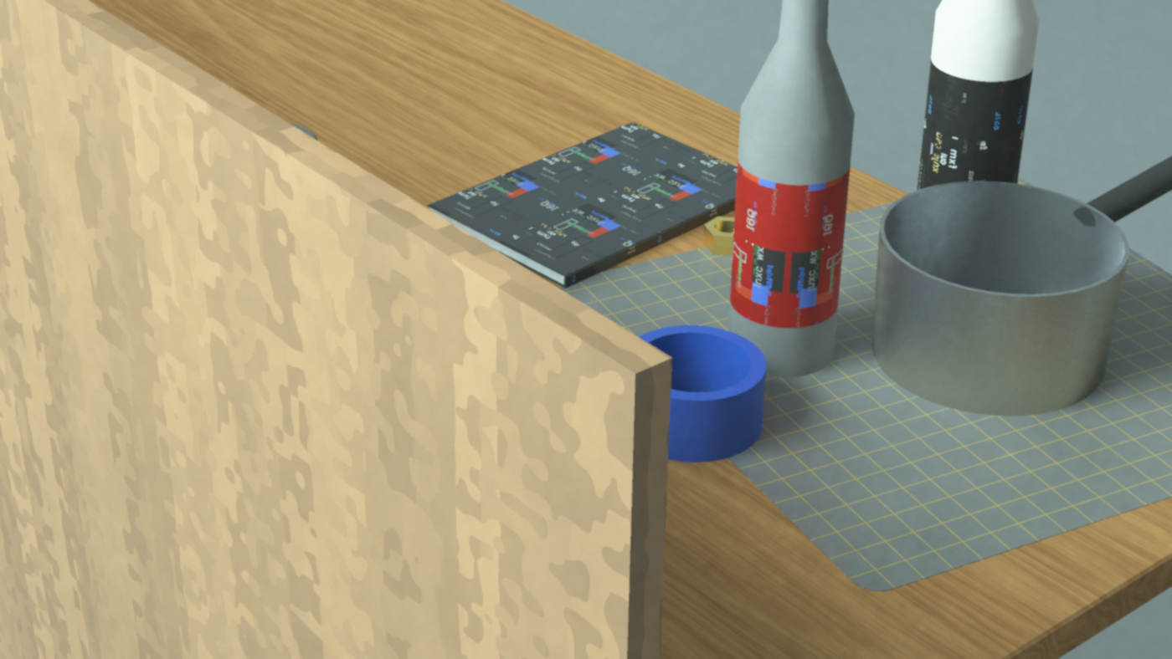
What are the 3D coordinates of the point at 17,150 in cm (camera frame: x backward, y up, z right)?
(-126.3, 11.3, -35.8)

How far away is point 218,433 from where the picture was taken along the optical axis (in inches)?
45.67

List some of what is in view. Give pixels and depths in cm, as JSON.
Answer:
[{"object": "pot", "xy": [1007, 255], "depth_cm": 147.9}]

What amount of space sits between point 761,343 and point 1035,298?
0.19 metres

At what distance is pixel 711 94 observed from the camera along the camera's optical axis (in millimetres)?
3363

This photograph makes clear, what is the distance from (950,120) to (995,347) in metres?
0.24

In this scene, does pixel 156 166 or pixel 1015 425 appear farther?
pixel 1015 425

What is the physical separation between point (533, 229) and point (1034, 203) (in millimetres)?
383

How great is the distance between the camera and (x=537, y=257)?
1.52 metres

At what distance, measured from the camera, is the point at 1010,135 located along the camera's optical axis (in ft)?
4.93

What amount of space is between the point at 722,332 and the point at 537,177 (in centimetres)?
33.8

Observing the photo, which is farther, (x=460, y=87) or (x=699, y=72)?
(x=699, y=72)

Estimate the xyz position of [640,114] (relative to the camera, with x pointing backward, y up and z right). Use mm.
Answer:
(-1780, 192, 49)

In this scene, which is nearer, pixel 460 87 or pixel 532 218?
pixel 532 218

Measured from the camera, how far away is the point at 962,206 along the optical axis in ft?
4.79

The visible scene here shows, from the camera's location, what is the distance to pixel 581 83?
183.7 cm

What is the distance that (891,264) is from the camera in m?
1.36

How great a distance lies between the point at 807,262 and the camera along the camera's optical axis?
1.35m
